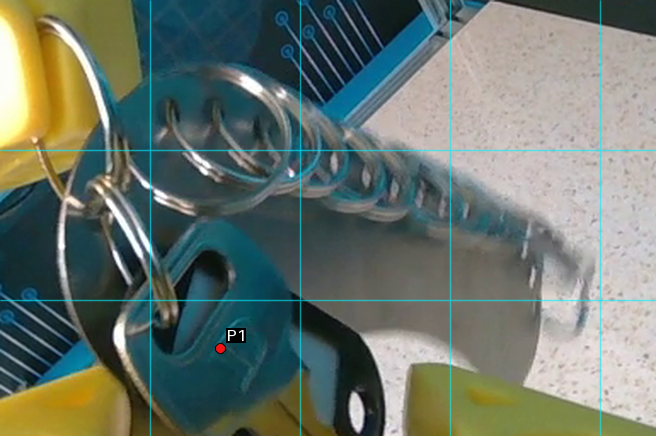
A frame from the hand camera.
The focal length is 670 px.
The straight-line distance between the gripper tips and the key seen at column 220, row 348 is 1.1 cm.
